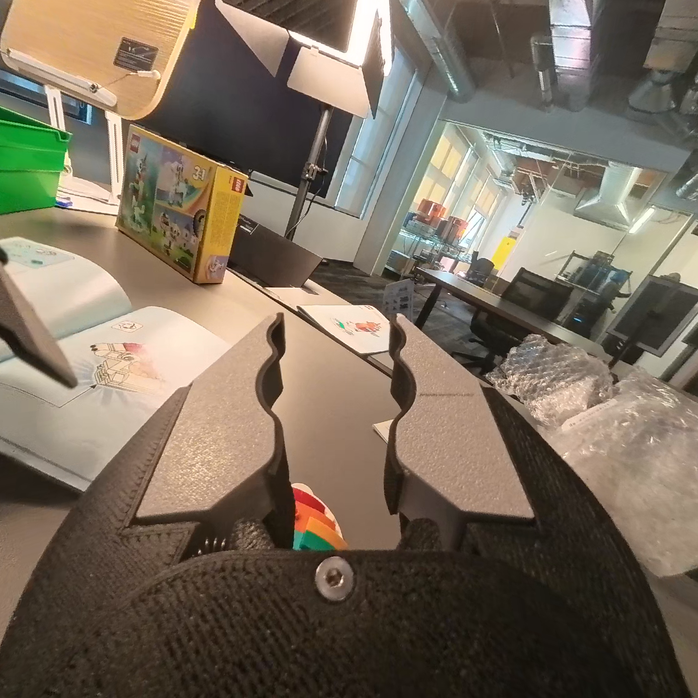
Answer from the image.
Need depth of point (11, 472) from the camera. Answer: I'd estimate 14.7 centimeters.
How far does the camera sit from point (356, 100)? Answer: Around 67.1 centimeters.
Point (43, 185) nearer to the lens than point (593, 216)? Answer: Yes.
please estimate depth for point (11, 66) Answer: Roughly 50.5 centimeters.
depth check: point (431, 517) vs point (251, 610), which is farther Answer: That's point (431, 517).
